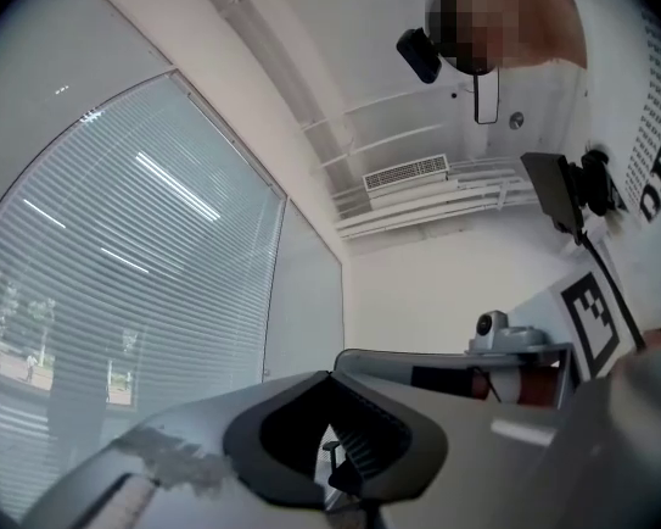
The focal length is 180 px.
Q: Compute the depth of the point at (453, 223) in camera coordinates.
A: Approximately 2.22 metres
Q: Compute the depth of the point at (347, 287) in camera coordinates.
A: Approximately 2.27 metres
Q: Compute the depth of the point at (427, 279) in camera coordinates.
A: Approximately 2.04 metres
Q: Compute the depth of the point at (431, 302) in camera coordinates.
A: Approximately 1.90 metres
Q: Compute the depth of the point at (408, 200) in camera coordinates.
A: Approximately 2.14 metres
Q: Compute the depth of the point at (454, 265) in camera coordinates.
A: Approximately 2.00 metres
